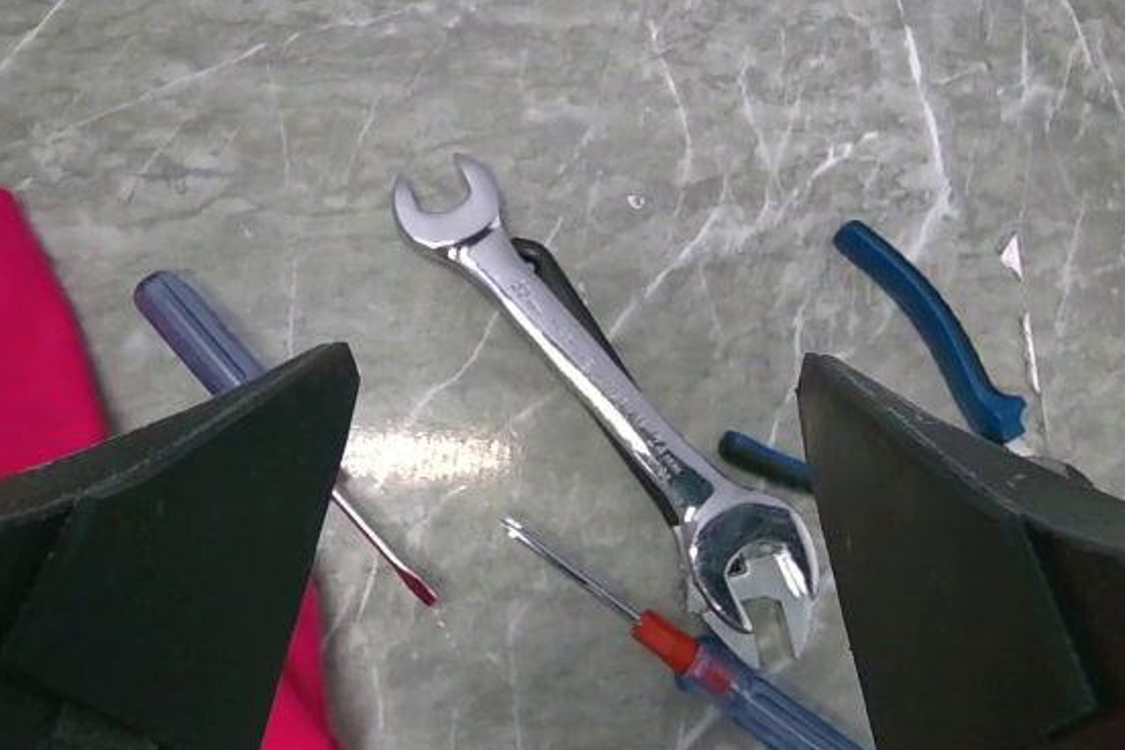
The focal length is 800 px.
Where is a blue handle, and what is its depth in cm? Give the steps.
Pixel: (991, 412)
Edge pixels: (845, 223), (1015, 437)
Size in pixels = sqrt((1015 - 845)**2 + (437 - 223)**2) = 273 px
Real size ~ 11.0 cm
Depth = focal length * real size / size in pixels = 800 * 11.0 / 273 = 32.2 cm
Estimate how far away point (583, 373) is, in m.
0.314
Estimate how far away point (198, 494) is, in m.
0.094
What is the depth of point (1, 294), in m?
0.290
